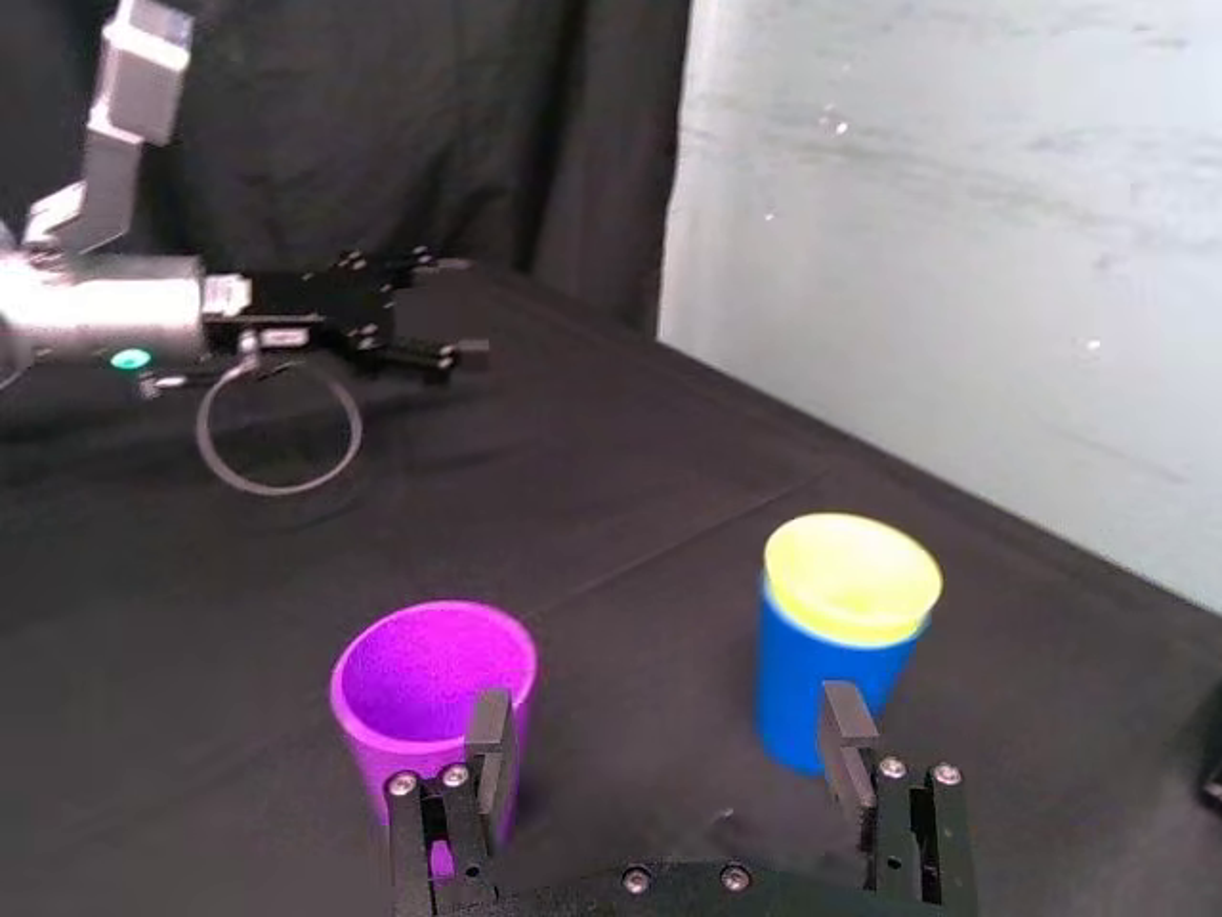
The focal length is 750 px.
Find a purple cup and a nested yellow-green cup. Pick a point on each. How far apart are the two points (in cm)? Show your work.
Purple cup: at (430, 694), depth ~ 28.1 cm
Nested yellow-green cup: at (854, 579), depth ~ 28.6 cm
Offset in the image plane ~ 16.6 cm
Depth offset = 28.6 - 28.1 = 0.5 cm
Total distance = sqrt(offset in the image plane**2 + depth offset**2) = sqrt(16.6**2 + 0.5**2) = 16.6 cm
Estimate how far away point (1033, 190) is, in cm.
66.3
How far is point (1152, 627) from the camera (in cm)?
40.1
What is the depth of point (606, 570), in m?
0.42
